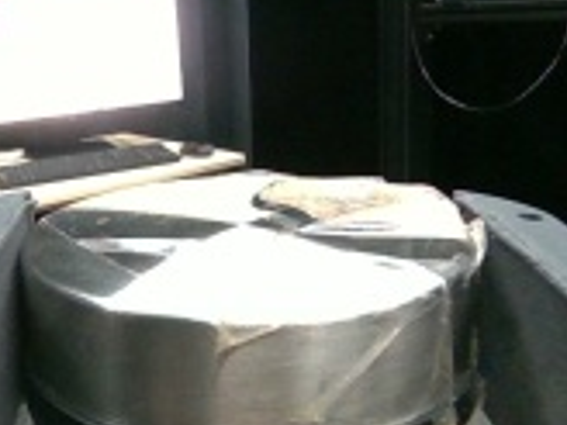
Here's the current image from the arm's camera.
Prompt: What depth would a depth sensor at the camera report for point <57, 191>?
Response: 5.4ft

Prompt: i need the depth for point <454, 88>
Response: 5.2ft

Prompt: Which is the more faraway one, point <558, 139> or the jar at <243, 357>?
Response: point <558, 139>

